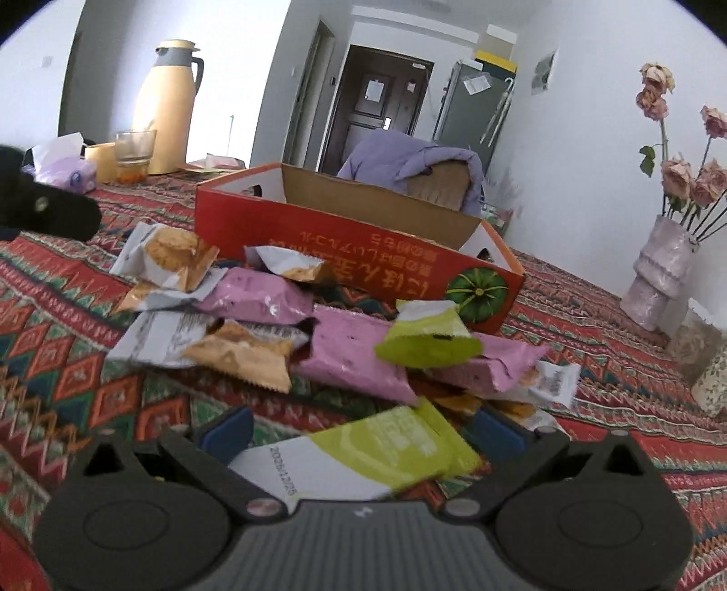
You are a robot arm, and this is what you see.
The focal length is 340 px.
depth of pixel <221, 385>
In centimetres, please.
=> approximately 19cm
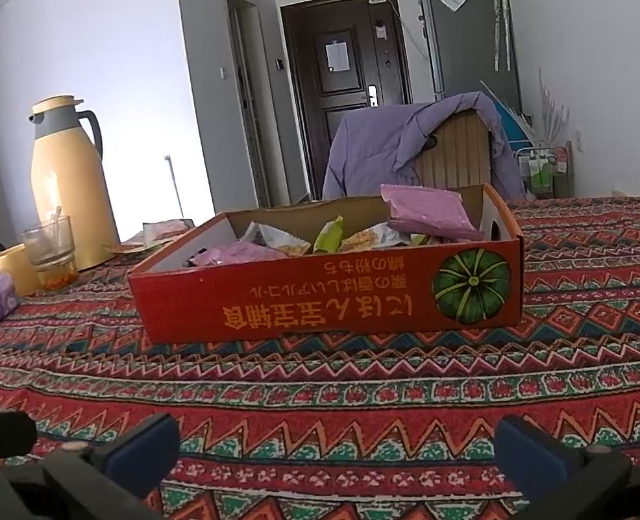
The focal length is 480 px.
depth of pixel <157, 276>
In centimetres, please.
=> approximately 40cm
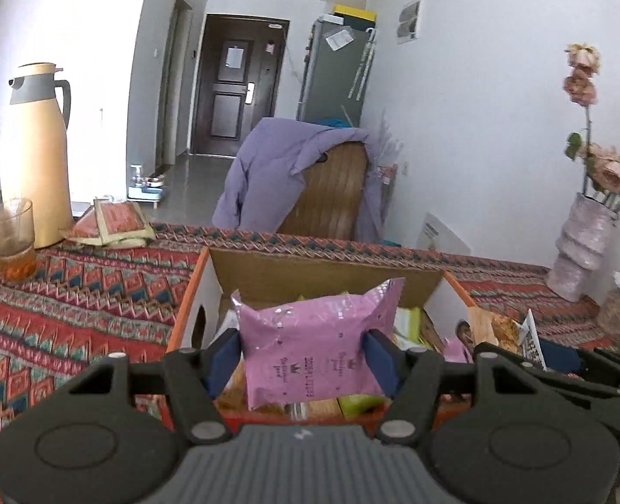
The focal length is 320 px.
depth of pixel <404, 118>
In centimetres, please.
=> approximately 192cm
